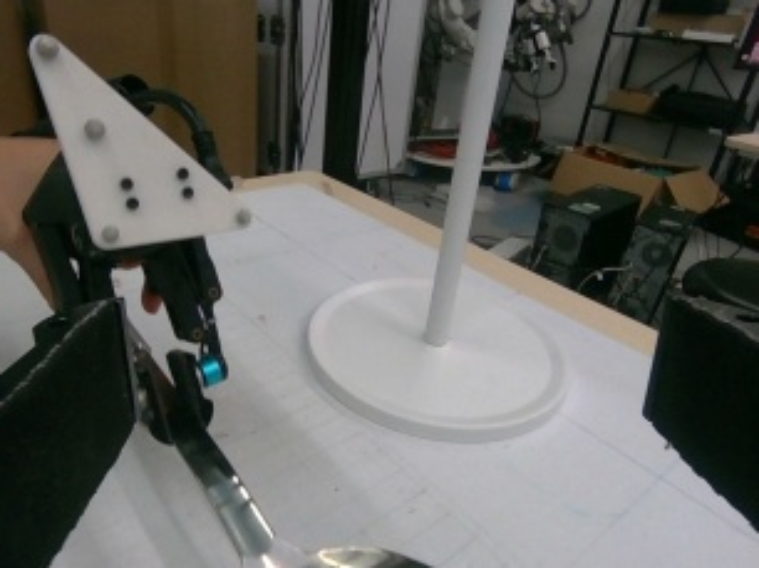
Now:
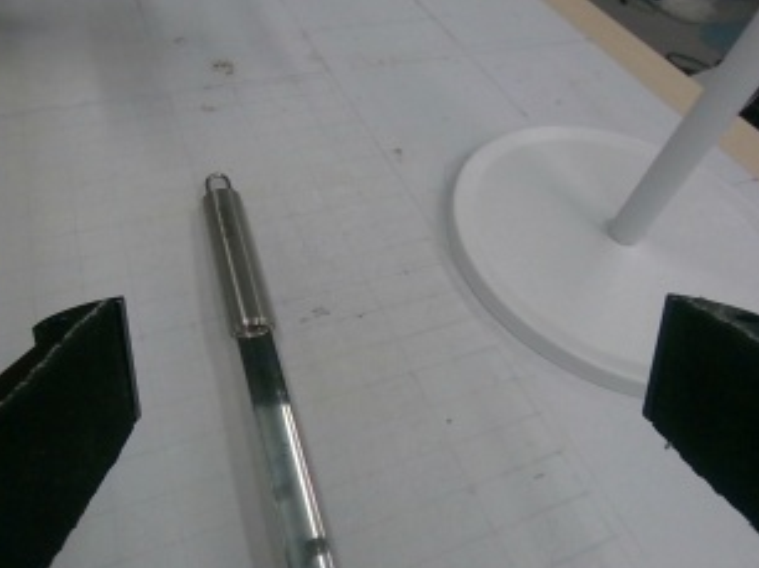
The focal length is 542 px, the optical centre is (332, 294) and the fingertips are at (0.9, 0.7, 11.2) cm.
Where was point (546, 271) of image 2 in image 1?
[386, 373]
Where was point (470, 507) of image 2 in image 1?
[364, 544]
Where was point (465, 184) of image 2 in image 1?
[315, 327]
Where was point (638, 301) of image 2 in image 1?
[456, 379]
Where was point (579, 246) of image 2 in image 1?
[405, 353]
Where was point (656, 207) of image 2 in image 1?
[446, 314]
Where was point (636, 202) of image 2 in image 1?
[434, 316]
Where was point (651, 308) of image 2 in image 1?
[467, 382]
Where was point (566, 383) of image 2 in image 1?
[420, 445]
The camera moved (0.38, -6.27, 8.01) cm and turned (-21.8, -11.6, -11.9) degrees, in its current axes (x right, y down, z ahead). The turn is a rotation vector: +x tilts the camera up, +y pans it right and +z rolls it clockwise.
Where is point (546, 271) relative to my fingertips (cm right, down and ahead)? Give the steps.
Match in image 1: (386, 373)
Lens distortion: small
With the camera's turn undone = (386, 373) rotated by (21.8, 11.6, 11.9) degrees = (506, 186)
Shift in y = 186 - 271 = -85 px
Pixels from centre = 186 - 294 = -108 px
Depth = (focal length * move down - pixels from centre * move ahead) / shift = (542 * (-6.27) - (-108) * 8.01) / (-85) = (-3398.34 - (-865.08)) / (-85) = -2533.26 / (-85) = 29.8 cm
Right of the camera = (x - centre x) * depth / focal length = (546 - 332) * 29.8 / 542 = 11.8 cm
Down from the camera = (y - centre y) * depth / focal length = (271 - 294) * 29.8 / 542 = -1.3 cm
From the fingertips = (right, down, depth) - fingertips = (11.8, -1.3, 29.8) - (0.9, 0.7, 11.2) = (10.9, -2.0, 18.6) cm
Between the fingers? no
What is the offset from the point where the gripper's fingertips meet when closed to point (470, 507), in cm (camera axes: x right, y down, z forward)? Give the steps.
Match in image 1: (364, 544)
Lens distortion: small
With the camera's turn undone = (364, 544) rotated by (21.8, 11.6, 11.9) degrees = (440, 338)
Shift in y = 338 - 507 = -169 px
Pixels from centre = 338 - 294 = 44 px
Depth = (focal length * move down - pixels from centre * move ahead) / shift = (542 * (-6.27) - 44 * 8.01) / (-169) = (-3398.34 - 352.44) / (-169) = -3750.78 / (-169) = 22.2 cm
Right of the camera = (x - centre x) * depth / focal length = (470 - 332) * 22.2 / 542 = 5.7 cm
Down from the camera = (y - centre y) * depth / focal length = (507 - 294) * 22.2 / 542 = 8.7 cm
From the fingertips = (right, down, depth) - fingertips = (5.7, 8.7, 22.2) - (0.9, 0.7, 11.2) = (4.8, 8.0, 11.0) cm
Between the fingers? no
